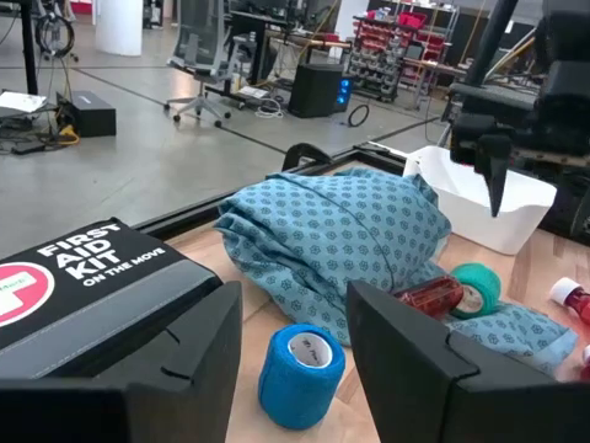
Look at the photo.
<question>Is the blue roll near <302, 368> further away from the camera than the surface at <259, 161>?
A) No
B) Yes</question>
<answer>A</answer>
<question>What's the distance from my viewpoint to the surface at <15, 292>?
A) 0.45 m
B) 0.22 m
C) 0.11 m</question>
<answer>B</answer>
<question>Depth of the surface at <583, 367> from the viewer?
A) 0.26 m
B) 0.18 m
C) 0.37 m
D) 0.13 m</question>
<answer>C</answer>
<question>The surface at <365, 257> is it farther from camera than the surface at <381, 32>?
A) No
B) Yes</question>
<answer>A</answer>
